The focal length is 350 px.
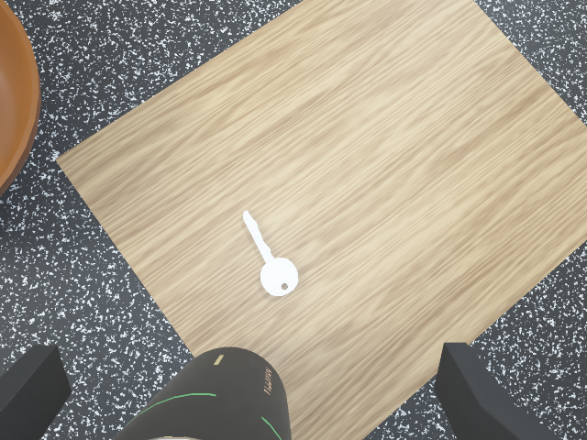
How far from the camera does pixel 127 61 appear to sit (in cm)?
22.6

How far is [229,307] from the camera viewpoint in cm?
20.5

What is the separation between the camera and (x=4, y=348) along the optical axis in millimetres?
195

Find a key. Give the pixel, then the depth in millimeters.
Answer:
[272, 266], 207 millimeters

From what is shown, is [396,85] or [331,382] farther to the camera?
[396,85]

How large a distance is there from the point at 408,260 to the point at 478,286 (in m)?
0.045

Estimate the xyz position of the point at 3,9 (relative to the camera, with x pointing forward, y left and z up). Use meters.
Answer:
(0.182, 0.150, 0.109)

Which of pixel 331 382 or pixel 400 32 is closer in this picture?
pixel 331 382

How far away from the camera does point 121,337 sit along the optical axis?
20.0 cm

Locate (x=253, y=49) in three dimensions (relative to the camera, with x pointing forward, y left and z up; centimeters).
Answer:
(23.2, 2.6, 11.2)

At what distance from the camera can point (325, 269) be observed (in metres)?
0.211

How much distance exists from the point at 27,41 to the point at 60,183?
3.00 inches

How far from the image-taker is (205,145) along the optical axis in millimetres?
219

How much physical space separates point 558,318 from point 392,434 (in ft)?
0.405

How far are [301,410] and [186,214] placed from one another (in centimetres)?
13.1

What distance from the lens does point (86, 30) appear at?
228 mm

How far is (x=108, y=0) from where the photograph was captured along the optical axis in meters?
0.233
